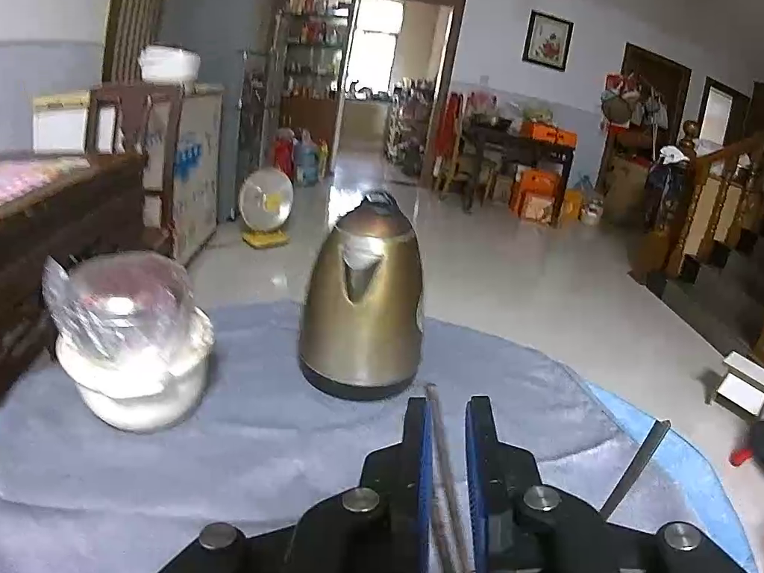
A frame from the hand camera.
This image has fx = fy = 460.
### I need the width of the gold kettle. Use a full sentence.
Side to side, the width of the gold kettle is about 13.4 centimetres.

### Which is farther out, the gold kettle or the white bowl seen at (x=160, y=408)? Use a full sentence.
Of the gold kettle and the white bowl seen at (x=160, y=408), the one with the larger depth is the gold kettle.

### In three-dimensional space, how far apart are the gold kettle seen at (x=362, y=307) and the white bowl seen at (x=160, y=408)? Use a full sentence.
The straight-line distance between the gold kettle seen at (x=362, y=307) and the white bowl seen at (x=160, y=408) is 24.7 centimetres.

